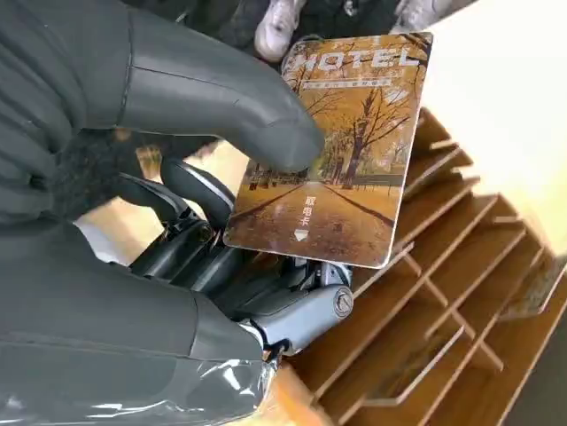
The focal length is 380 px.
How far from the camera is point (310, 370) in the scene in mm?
218

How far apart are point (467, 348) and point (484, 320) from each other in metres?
0.03

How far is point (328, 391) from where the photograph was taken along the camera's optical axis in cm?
21.4

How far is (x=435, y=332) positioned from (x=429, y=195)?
112 mm

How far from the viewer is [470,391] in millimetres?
231

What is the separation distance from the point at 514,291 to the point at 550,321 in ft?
0.10

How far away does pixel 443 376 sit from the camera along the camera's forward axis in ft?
0.71

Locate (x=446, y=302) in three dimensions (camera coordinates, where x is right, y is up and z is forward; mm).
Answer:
(105, -57, 236)

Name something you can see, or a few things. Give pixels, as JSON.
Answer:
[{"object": "card", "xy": [339, 146]}]

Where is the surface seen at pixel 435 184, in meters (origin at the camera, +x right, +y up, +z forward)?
(0.126, 0.024, 0.308)

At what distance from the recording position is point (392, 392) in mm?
182

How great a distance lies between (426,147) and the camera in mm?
307

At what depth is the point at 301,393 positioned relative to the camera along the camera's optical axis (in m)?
0.20

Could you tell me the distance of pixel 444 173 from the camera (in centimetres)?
30.3
